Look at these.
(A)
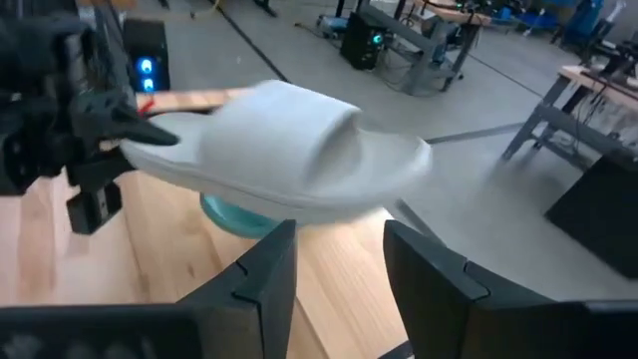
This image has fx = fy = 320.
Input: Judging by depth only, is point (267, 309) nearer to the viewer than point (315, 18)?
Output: yes
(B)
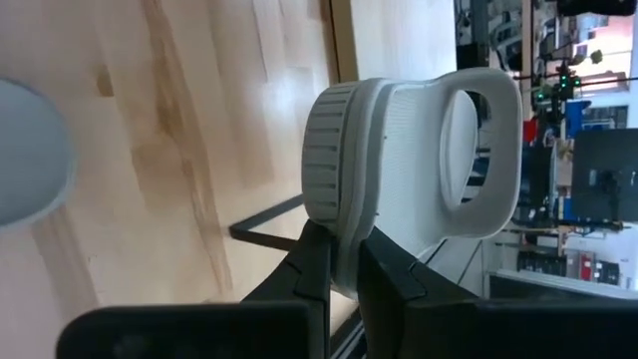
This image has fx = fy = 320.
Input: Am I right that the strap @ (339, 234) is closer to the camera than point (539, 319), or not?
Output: no
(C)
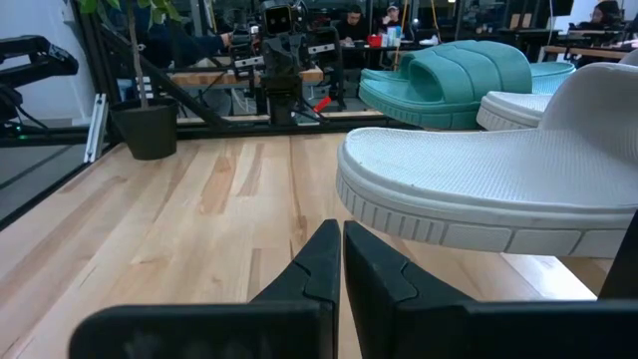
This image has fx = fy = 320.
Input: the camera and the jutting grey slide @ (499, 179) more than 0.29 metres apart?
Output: no
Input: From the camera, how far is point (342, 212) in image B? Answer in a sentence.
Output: The depth of point (342, 212) in image B is 0.09 metres.
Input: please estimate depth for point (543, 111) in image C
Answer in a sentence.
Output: The range from the camera to point (543, 111) in image C is 0.21 metres.
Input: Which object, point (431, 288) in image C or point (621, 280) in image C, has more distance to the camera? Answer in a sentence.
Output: Comparing how far point (431, 288) in image C and point (621, 280) in image C are from the camera, the farther is point (621, 280) in image C.
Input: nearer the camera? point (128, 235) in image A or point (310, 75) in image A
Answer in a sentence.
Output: Between point (128, 235) in image A and point (310, 75) in image A, the one more in the foreground is point (128, 235) in image A.
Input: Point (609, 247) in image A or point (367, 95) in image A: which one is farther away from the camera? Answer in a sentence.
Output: Of point (609, 247) in image A and point (367, 95) in image A, the one sitting further away is point (367, 95) in image A.
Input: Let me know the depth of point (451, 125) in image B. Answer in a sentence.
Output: The depth of point (451, 125) in image B is 0.18 metres.
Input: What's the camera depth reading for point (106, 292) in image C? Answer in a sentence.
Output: The estimated depth of point (106, 292) in image C from the camera is 0.31 metres.
